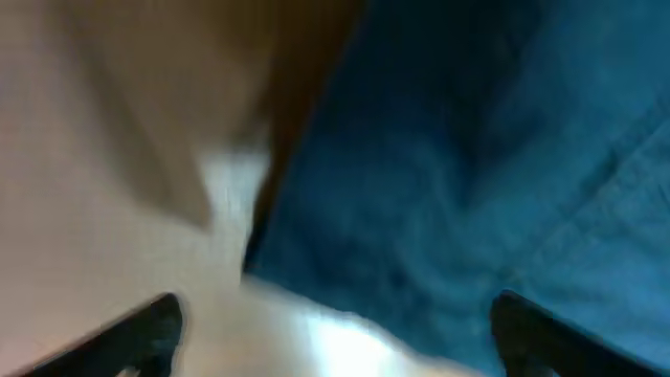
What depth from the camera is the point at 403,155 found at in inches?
4.27

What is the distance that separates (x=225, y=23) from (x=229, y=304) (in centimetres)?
10.0

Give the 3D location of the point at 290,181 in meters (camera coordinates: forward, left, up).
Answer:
(0.109, 0.015, 0.002)

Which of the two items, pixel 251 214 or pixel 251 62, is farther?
pixel 251 214

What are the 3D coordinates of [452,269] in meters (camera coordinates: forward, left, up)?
(0.135, -0.046, -0.032)

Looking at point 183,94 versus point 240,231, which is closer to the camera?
point 183,94

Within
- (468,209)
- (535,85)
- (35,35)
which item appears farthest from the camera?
(468,209)

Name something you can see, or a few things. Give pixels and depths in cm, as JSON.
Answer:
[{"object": "navy cloth", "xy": [471, 169], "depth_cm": 11.4}]

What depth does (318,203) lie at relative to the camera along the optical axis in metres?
0.114

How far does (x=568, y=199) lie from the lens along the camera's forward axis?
0.401 ft

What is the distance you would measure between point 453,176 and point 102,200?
11.3 centimetres

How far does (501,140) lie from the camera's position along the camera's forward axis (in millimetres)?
110

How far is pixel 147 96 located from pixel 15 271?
80 mm

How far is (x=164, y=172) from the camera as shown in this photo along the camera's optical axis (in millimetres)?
103

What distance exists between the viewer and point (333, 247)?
4.86 inches

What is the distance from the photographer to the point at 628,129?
0.111 meters

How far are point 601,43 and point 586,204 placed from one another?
2.24 inches

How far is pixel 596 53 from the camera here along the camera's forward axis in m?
0.099
